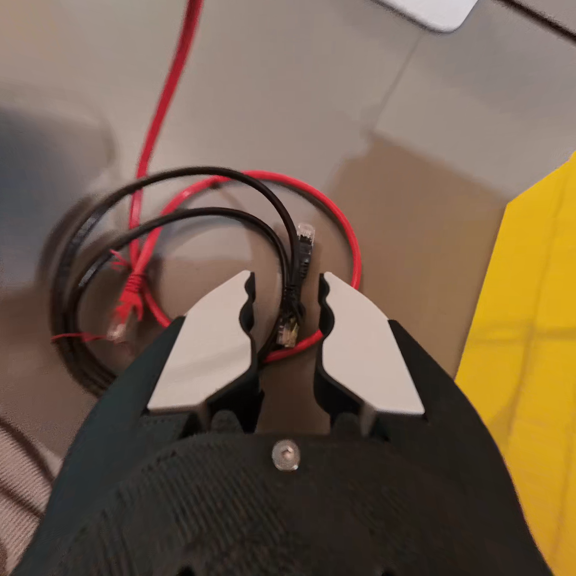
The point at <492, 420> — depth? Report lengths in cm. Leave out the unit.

12.8

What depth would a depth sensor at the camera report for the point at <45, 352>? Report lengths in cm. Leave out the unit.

15.2

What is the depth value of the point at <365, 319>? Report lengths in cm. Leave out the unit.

9.5

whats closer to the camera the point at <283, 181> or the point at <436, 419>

point at <436, 419>

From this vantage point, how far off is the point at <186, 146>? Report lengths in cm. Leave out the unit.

19.6

